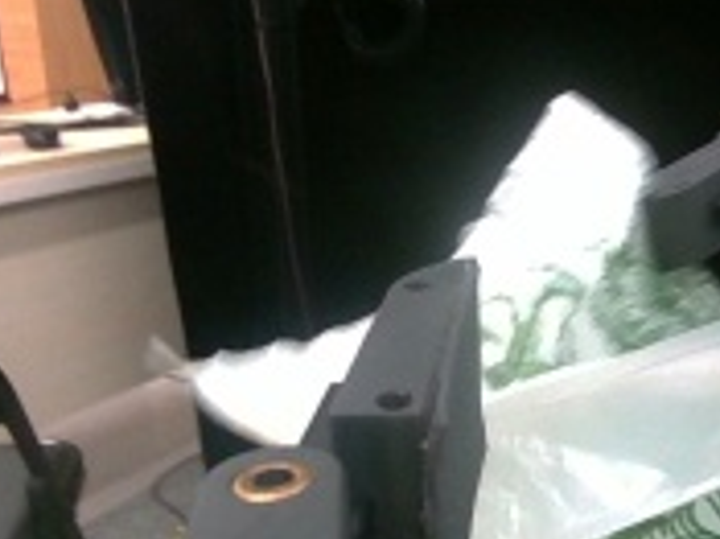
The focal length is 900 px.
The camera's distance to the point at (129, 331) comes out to 1.84 m.
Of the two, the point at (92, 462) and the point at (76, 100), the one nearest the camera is the point at (92, 462).
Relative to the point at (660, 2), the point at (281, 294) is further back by 0.48 m.
